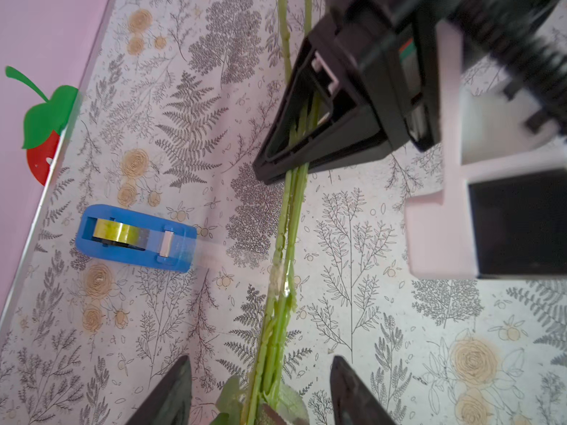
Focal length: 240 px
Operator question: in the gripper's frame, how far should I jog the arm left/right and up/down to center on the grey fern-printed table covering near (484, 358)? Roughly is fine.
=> 8 inches to the right, 4 inches down
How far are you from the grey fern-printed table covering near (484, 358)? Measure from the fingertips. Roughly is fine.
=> approximately 10 inches
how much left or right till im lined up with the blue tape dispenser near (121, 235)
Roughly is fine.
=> 6 inches to the left
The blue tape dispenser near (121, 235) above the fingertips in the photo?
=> yes
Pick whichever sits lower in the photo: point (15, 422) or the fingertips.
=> point (15, 422)
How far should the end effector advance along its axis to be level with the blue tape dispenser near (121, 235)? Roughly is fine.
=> approximately 6 inches
